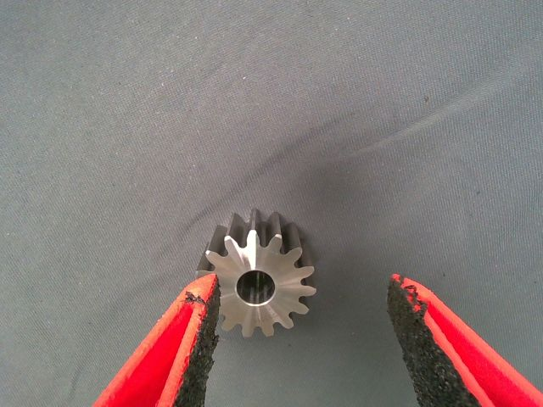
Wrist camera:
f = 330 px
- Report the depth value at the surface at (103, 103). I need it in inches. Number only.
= 5
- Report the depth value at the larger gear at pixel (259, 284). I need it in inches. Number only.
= 6
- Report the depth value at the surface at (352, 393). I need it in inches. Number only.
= 7
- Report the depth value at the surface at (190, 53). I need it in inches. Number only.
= 5
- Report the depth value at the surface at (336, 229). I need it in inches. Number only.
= 6
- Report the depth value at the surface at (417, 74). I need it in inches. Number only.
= 5
